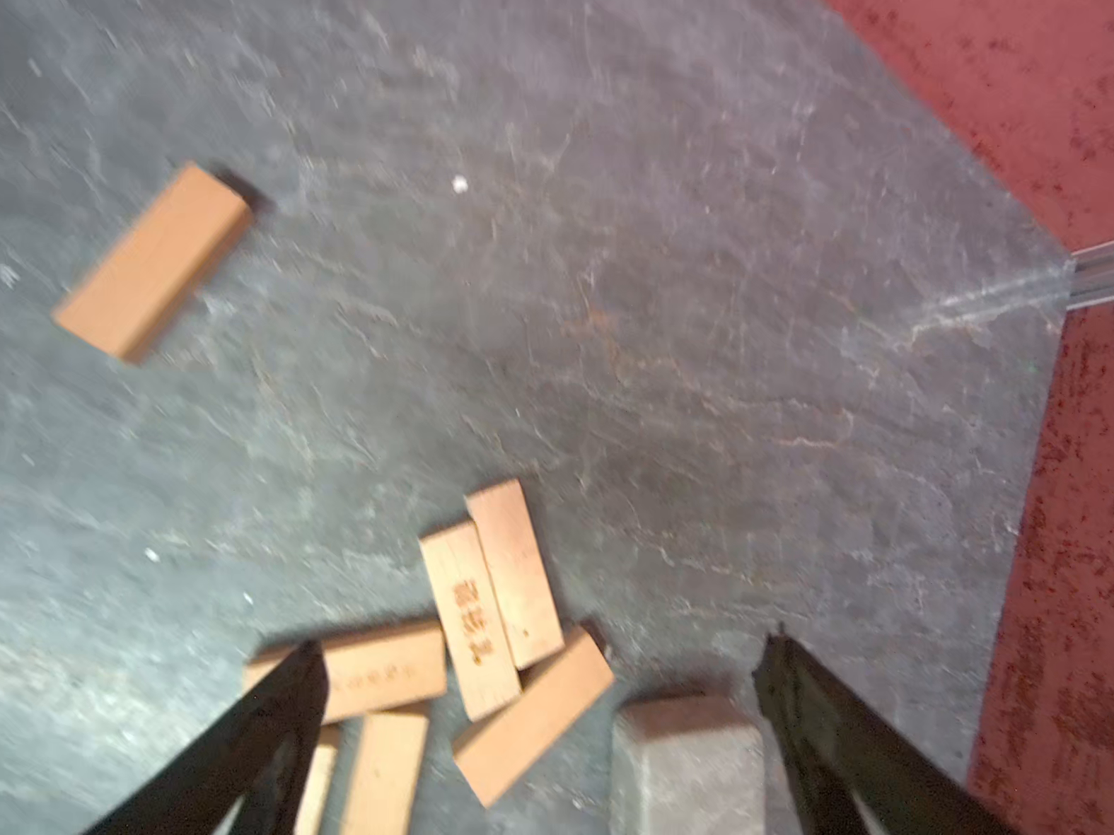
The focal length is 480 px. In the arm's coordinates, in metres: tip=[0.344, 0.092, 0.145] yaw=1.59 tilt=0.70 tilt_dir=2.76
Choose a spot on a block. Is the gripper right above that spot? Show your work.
Block: pixel (498, 509)
Where the gripper would land: (456, 572)
Gap right in the picture ≈ 0.018 m
Gap up in the picture ≈ 0.025 m
Picture right, in the arm's axes = (cos(yaw), sin(yaw)) = (cos(1.59), sin(1.59)) = (-0.019, 1.000)
Picture up, in the arm's axes = (-sin(yaw), cos(yaw)) = (-1.000, -0.019)
Move = gap right × picture right + gap up × picture up = 0.018 × (-0.019, 1.000) + 0.025 × (-1.000, -0.019) = (-0.025, 0.018) m
Target = tip + move = (0.344, 0.092) + (-0.025, 0.018) = (0.319, 0.110) m
Length of the move = √((-0.025)² + 0.018²) = 0.031 m
Lined up (within 0.02 m)? 0.031 ≥ 0.02, so no
